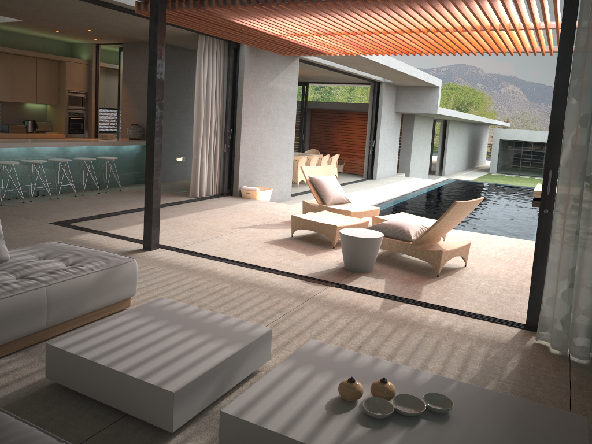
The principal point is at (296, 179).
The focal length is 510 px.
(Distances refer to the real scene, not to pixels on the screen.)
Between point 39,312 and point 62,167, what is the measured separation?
644 cm

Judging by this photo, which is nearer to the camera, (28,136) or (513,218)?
(28,136)

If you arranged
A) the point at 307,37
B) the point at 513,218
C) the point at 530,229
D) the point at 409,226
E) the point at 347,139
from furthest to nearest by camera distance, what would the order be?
the point at 347,139 > the point at 513,218 > the point at 530,229 > the point at 307,37 > the point at 409,226

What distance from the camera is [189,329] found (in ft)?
10.0

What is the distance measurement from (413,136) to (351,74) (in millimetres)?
6821

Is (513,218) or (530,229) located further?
(513,218)

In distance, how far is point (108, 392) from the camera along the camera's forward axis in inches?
101

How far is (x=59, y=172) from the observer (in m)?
9.01

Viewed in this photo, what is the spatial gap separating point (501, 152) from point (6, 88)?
2815cm

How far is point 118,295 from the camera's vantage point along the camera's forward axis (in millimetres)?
3788

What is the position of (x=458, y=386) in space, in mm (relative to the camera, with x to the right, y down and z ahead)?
(818, 1046, 2578)

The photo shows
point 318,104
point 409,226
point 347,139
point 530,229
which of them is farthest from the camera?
point 347,139

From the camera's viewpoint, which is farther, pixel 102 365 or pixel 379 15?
pixel 379 15

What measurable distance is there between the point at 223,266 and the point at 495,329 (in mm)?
2631

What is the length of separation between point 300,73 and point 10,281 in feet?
42.9

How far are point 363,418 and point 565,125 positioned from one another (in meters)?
2.56

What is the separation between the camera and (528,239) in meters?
9.14

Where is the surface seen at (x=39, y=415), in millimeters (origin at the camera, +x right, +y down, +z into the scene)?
(-1272, 1172, 2529)

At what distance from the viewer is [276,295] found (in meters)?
4.47

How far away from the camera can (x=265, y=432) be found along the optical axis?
2.13 meters

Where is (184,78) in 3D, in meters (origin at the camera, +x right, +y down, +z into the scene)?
(-2.49, -2.23, 11.37)

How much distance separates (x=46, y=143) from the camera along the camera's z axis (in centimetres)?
853

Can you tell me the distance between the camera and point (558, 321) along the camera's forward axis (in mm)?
3629
